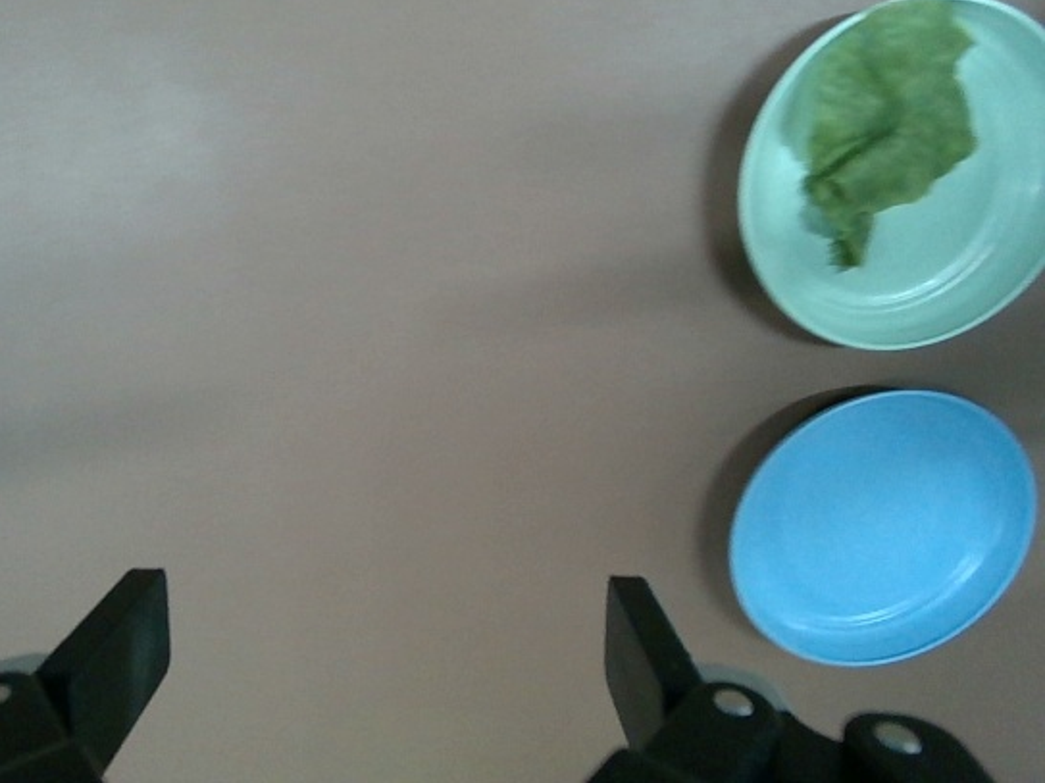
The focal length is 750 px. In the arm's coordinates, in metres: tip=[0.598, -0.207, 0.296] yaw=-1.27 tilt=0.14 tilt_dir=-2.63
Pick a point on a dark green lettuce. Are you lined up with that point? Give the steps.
Dark green lettuce: pixel (886, 108)
Going straight down, the gripper lands at: (403, 323)
Offset right in the picture: about 0.271 m
Offset up in the picture: about 0.120 m
Picture right, in the arm's axes = (cos(yaw), sin(yaw)) = (cos(-1.27), sin(-1.27)) = (0.296, -0.955)
Picture up, in the arm's axes = (-sin(yaw), cos(yaw)) = (0.955, 0.296)
Move = offset right * picture right + offset up * picture up = 0.271 * (0.296, -0.955) + 0.120 * (0.955, 0.296) = (0.195, -0.223) m
Goal = tip + move = (0.598, -0.207) + (0.195, -0.223) = (0.793, -0.430) m
Distance to move = sqrt(0.195^2 + (-0.223)^2) = 0.296 m
Lined up (within 0.02 m)? 0.296 >= 0.02, so no
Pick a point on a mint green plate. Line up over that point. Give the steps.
Mint green plate: pixel (951, 312)
Going straight down, the gripper lands at: (403, 323)
Offset right in the picture: about 0.329 m
Offset up in the picture: about 0.002 m
Picture right, in the arm's axes = (cos(yaw), sin(yaw)) = (cos(-1.27), sin(-1.27)) = (0.296, -0.955)
Picture up, in the arm's axes = (-sin(yaw), cos(yaw)) = (0.955, 0.296)
Move = offset right * picture right + offset up * picture up = 0.329 * (0.296, -0.955) + 0.002 * (0.955, 0.296) = (0.099, -0.314) m
Goal = tip + move = (0.598, -0.207) + (0.099, -0.314) = (0.697, -0.521) m
Distance to move = sqrt(0.099^2 + (-0.314)^2) = 0.329 m
Lined up before the move (within 0.02 m)? 0.329 >= 0.02, so no
